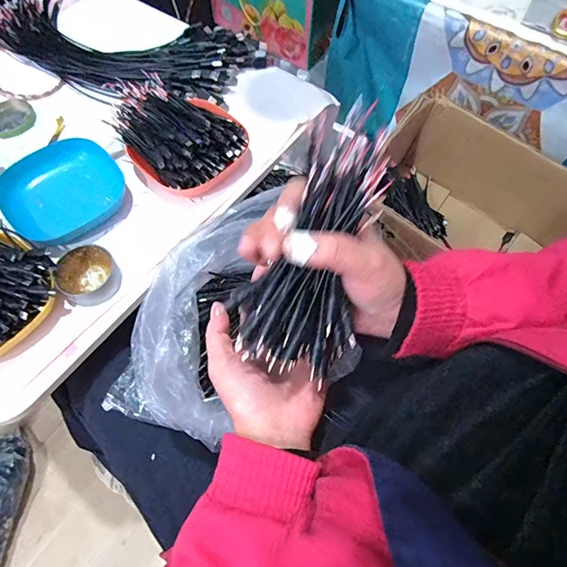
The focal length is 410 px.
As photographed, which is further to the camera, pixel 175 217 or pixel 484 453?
pixel 175 217

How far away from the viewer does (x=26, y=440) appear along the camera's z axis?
0.83 meters

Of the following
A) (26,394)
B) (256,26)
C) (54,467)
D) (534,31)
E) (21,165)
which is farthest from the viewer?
(256,26)

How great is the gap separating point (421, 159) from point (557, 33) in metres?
0.28

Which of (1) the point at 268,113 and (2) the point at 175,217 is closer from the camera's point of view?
(2) the point at 175,217

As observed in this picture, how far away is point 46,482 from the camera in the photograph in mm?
805

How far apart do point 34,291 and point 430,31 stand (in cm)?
71.9

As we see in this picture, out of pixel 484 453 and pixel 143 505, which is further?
pixel 143 505

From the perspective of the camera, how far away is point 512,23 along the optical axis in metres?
0.65

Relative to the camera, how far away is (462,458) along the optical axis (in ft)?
0.69

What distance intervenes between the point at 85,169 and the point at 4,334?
23.5 centimetres

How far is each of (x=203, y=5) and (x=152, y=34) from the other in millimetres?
504

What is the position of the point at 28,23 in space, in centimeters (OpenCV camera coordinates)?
(-40.7, -41.3, 64.1)

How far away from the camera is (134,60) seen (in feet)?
1.93

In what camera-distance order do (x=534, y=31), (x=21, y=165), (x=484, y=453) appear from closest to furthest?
(x=484, y=453)
(x=21, y=165)
(x=534, y=31)

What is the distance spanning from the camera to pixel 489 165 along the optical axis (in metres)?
0.79

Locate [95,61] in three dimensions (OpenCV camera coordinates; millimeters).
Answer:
(-279, -329, 600)

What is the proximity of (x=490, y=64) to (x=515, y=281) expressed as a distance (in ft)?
1.75

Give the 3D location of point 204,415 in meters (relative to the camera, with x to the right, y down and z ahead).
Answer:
(-0.072, 0.119, 0.367)

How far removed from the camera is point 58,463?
83.9 cm

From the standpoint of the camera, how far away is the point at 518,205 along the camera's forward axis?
2.651 ft

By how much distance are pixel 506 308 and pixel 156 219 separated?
0.39 metres

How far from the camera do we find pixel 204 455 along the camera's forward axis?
422mm
